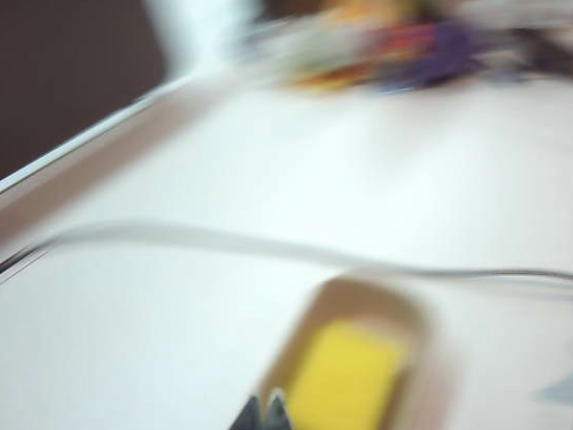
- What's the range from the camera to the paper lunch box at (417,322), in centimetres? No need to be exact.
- 40 centimetres
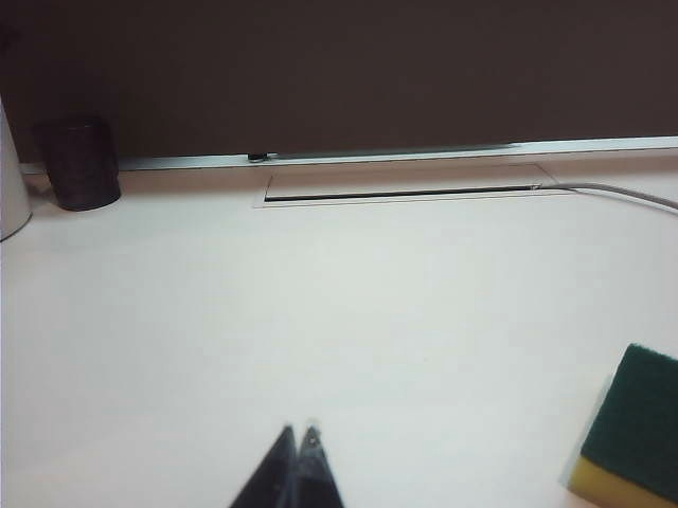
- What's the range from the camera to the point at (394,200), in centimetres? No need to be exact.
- 59 centimetres
